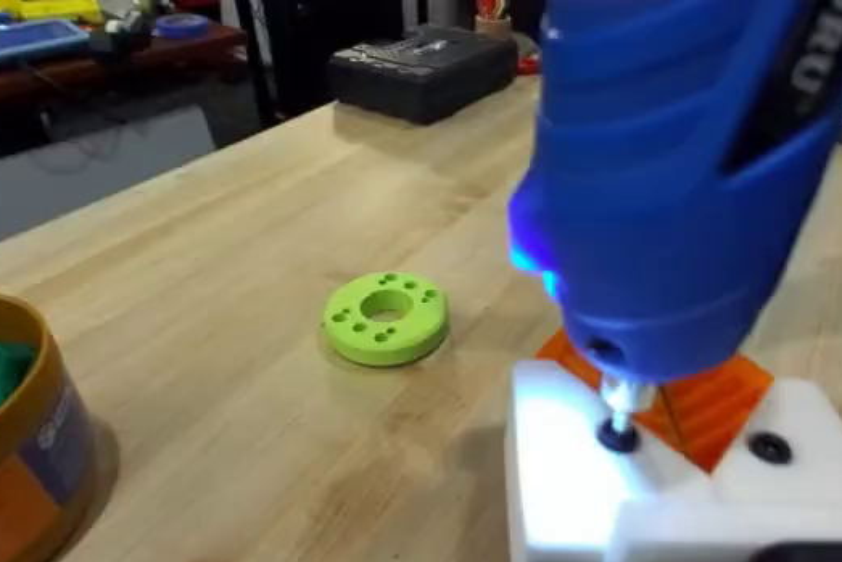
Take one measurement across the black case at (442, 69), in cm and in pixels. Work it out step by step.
Actual size ≈ 25.8 cm
Edges: (341, 99), (516, 48)
Apparent size = √((516 − 341)² + (99 − 48)²) = 182 px
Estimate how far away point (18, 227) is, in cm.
129.7
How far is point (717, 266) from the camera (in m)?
0.11
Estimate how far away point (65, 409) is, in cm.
28.0
